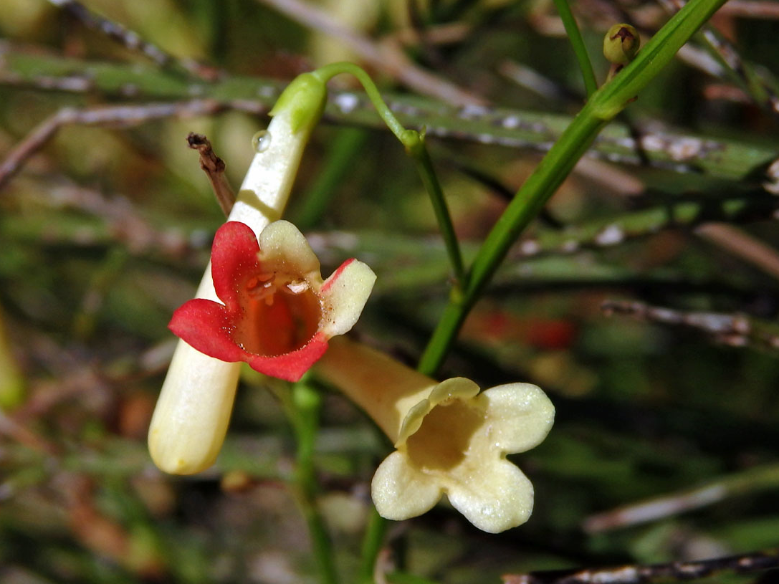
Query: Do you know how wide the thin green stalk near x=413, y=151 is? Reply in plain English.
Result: Around 0.1 cm, I'd say.
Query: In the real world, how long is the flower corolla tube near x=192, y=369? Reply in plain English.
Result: I'd guess 2.6 cm.
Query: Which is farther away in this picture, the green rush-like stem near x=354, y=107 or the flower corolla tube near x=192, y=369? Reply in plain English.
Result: The green rush-like stem is farther.
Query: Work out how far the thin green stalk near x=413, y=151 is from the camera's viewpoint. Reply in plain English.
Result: Around 5.9 cm.
